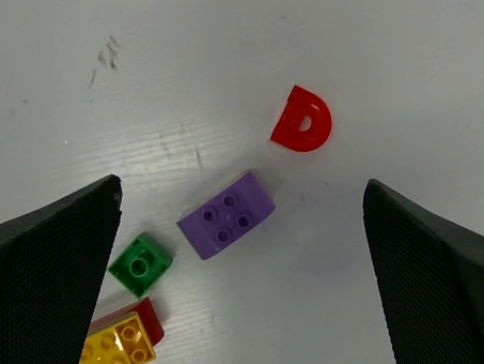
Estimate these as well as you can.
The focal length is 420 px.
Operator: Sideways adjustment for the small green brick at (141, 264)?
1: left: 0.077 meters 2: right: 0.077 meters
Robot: 1
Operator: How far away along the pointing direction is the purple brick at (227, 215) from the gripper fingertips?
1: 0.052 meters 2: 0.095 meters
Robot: 1
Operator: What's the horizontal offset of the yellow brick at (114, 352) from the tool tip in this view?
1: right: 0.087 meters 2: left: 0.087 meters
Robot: 2
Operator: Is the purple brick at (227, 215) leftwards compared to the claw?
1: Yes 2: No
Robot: 1
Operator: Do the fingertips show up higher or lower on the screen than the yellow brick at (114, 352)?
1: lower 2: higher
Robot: 2
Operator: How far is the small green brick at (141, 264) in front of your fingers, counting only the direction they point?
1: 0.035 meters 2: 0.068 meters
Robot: 1
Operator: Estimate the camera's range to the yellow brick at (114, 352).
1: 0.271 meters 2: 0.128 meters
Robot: 1
